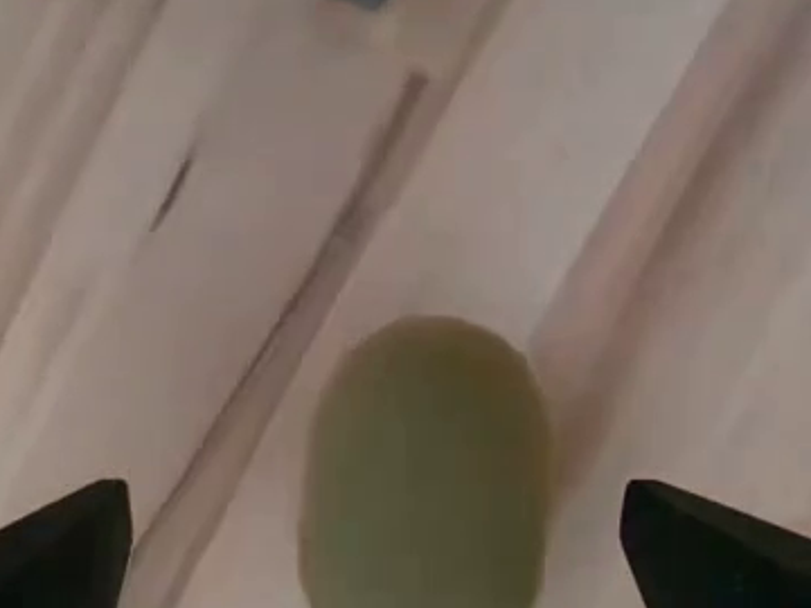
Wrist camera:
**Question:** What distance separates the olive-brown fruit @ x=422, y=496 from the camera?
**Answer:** 13 cm

